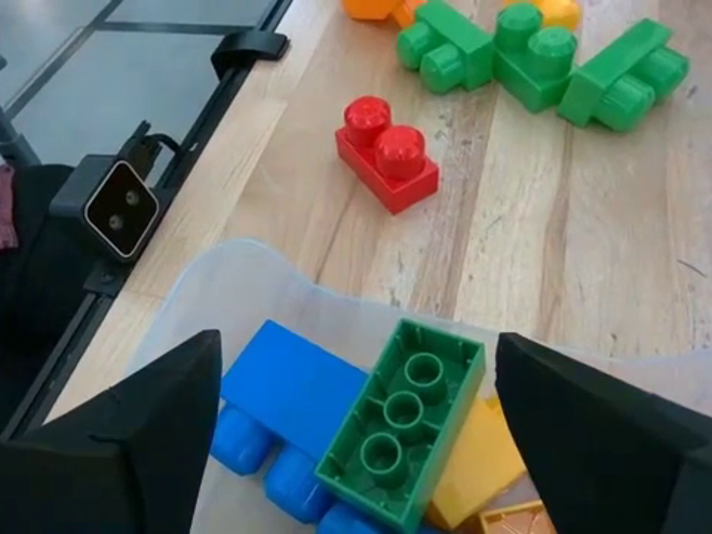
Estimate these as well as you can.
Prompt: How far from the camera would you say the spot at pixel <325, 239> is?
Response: It's roughly 10.6 inches from the lens.

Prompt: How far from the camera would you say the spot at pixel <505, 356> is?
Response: It's roughly 4.1 inches from the lens.

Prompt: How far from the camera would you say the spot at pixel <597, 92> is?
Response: It's roughly 10.6 inches from the lens.

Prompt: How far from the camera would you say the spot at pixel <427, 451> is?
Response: It's roughly 5.9 inches from the lens.

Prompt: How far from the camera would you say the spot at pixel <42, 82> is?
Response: It's roughly 73.2 inches from the lens.

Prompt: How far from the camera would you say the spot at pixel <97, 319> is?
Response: It's roughly 10.2 inches from the lens.

